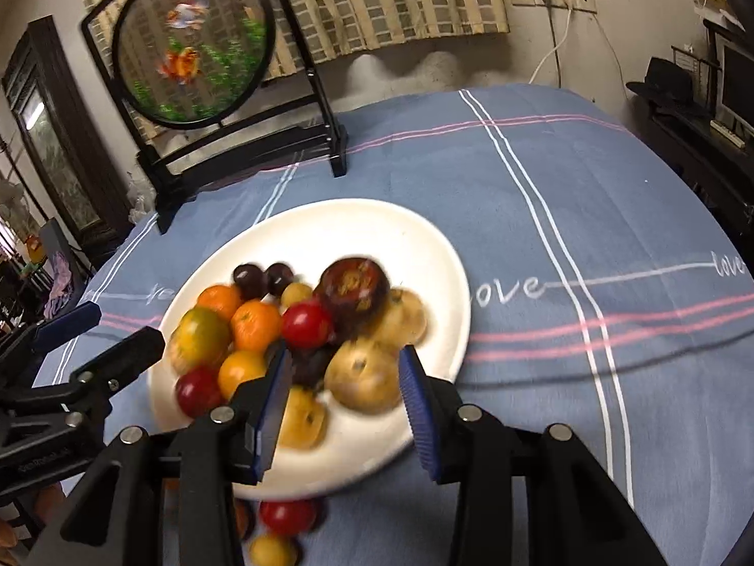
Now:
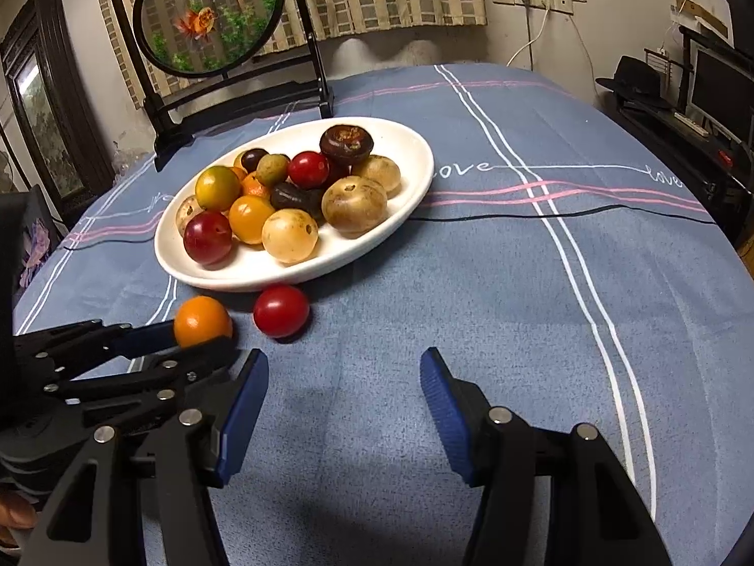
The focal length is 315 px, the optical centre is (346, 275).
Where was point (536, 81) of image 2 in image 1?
[582, 113]
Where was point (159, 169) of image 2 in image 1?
[163, 231]
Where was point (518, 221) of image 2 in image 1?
[566, 390]
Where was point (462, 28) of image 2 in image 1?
[483, 37]
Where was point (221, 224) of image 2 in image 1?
[213, 389]
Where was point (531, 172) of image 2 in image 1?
[588, 294]
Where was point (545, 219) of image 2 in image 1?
[598, 380]
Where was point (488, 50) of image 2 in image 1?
[511, 58]
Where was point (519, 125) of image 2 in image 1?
[572, 197]
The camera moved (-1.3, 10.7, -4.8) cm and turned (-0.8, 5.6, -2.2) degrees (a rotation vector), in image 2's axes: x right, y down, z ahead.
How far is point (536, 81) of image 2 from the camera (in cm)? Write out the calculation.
Same point in image 1: (582, 113)
Lens distortion: too large to triangulate
Estimated depth ≈ 40.4 cm
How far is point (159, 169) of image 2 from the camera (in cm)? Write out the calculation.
Same point in image 1: (163, 231)
Lens distortion: too large to triangulate
Estimated depth ≈ 49.4 cm
